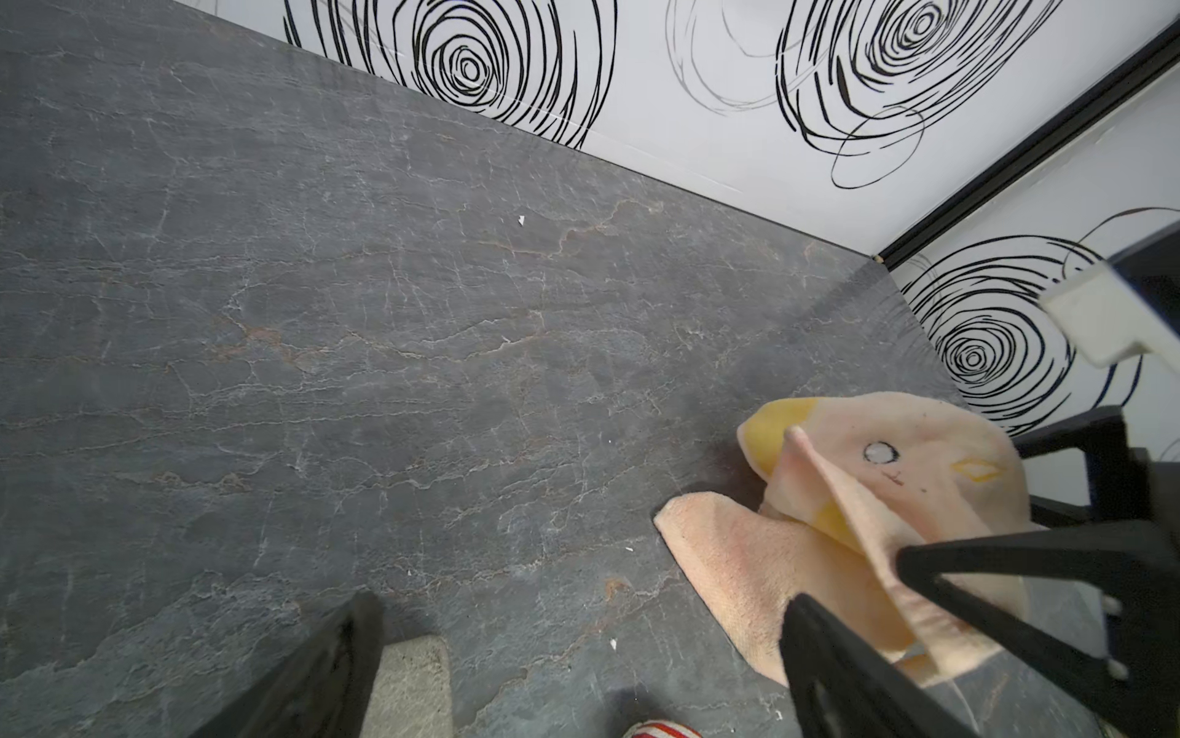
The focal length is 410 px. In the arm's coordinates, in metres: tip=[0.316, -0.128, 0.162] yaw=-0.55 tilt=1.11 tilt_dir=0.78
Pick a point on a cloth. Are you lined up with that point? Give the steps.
Cloth: at (799, 557)
Where the gripper would land if lowered straight down: (456, 639)
Offset right in the picture ≈ 0.204 m
Offset up in the picture ≈ 0.043 m
Picture right, in the arm's axes = (cos(yaw), sin(yaw)) = (cos(-0.55), sin(-0.55)) = (0.853, -0.523)
Picture up, in the arm's axes = (-sin(yaw), cos(yaw)) = (0.523, 0.853)
Move = offset right × picture right + offset up × picture up = 0.204 × (0.853, -0.523) + 0.043 × (0.523, 0.853) = (0.197, -0.070) m
New position = tip + move = (0.316, -0.128) + (0.197, -0.070) = (0.513, -0.198) m
Distance to move = √(0.197² + (-0.070)²) = 0.209 m
Lined up (within 0.02 m)? 0.209 ≥ 0.02, so no
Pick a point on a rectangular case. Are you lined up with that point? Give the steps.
Rectangular case: at (412, 689)
Where the gripper would land if lowered straight down: (456, 639)
Offset right in the picture ≈ -0.021 m
Offset up in the picture ≈ -0.019 m
Picture right, in the arm's axes = (cos(yaw), sin(yaw)) = (cos(-0.55), sin(-0.55)) = (0.853, -0.523)
Picture up, in the arm's axes = (-sin(yaw), cos(yaw)) = (0.523, 0.853)
Move = offset right × picture right + offset up × picture up = -0.021 × (0.853, -0.523) + (-0.019) × (0.523, 0.853) = (-0.028, -0.005) m
New position = tip + move = (0.316, -0.128) + (-0.028, -0.005) = (0.288, -0.133) m
Distance to move = √((-0.028)² + (-0.005)²) = 0.028 m
Lined up (within 0.02 m)? 0.028 ≥ 0.02, so no
